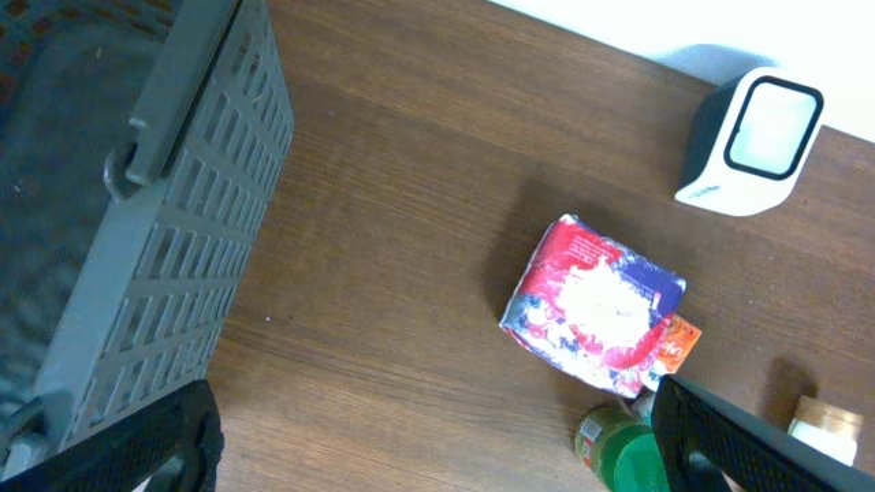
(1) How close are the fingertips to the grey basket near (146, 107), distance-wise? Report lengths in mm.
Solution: 159 millimeters.
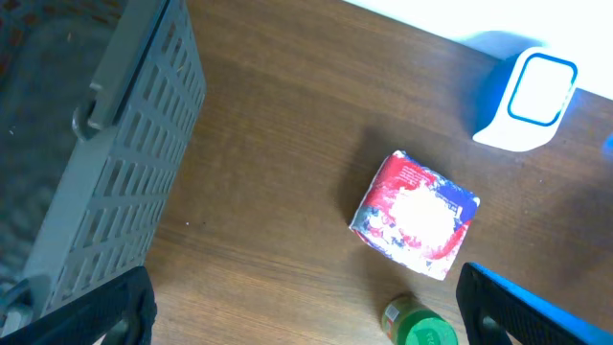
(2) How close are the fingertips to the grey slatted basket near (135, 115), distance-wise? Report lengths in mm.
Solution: 178 millimeters.
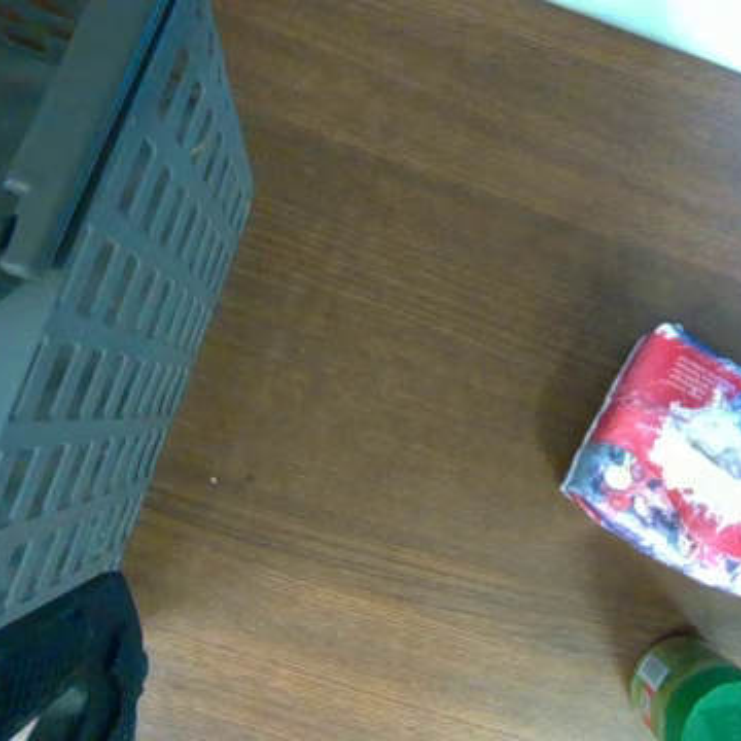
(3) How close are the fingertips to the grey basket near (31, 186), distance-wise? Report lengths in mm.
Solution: 154 millimeters.
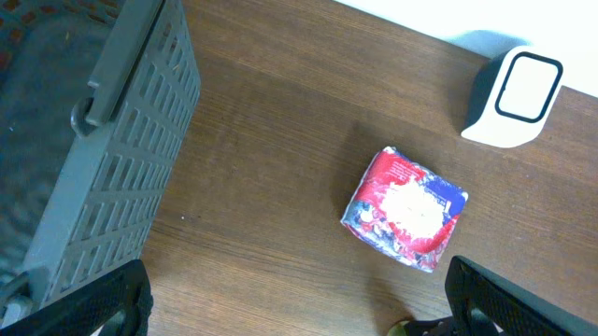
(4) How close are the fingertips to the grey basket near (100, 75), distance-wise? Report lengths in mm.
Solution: 158 millimeters.
